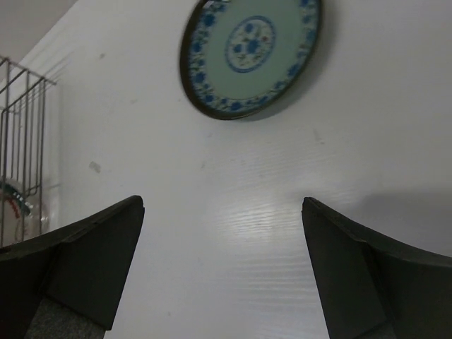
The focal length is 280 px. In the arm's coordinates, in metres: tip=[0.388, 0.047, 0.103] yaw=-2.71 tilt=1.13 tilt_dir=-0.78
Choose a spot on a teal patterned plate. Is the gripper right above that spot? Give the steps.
Teal patterned plate: pixel (247, 49)
Where the gripper would land: (292, 204)
Gap right in the image ≈ -0.037 m
Gap up in the image ≈ 0.142 m
Image right, in the arm's axes = (cos(yaw), sin(yaw)) = (cos(-2.71), sin(-2.71)) = (-0.908, -0.418)
Image up, in the arm's axes = (-sin(yaw), cos(yaw)) = (0.418, -0.908)
Move = gap right * image right + gap up * image up = -0.037 * (-0.908, -0.418) + 0.142 * (0.418, -0.908) = (0.093, -0.113) m
Target = tip + move = (0.388, 0.047) + (0.093, -0.113) = (0.481, -0.066) m
Distance to move = sqrt(0.093^2 + (-0.113)^2) = 0.146 m
Lined up (within 0.02 m)? 0.146 >= 0.02, so no
